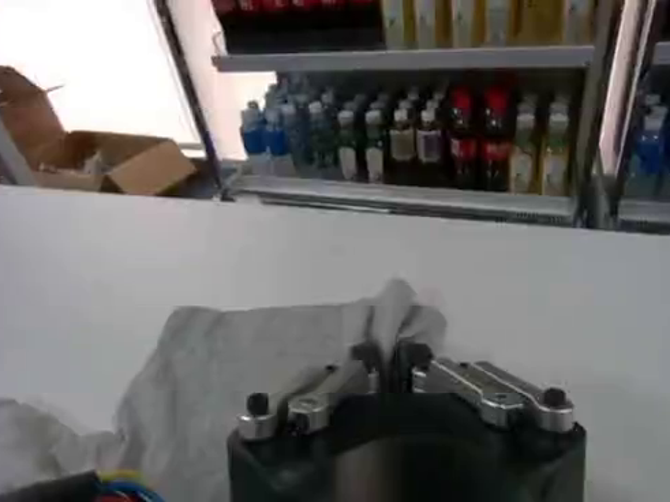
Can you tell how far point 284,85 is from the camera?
143.5 centimetres

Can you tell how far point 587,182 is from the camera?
92.1 centimetres

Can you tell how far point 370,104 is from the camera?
119.3 centimetres

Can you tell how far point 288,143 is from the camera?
124.3 centimetres

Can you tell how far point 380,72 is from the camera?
124.9 centimetres

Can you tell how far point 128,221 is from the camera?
38.2 centimetres

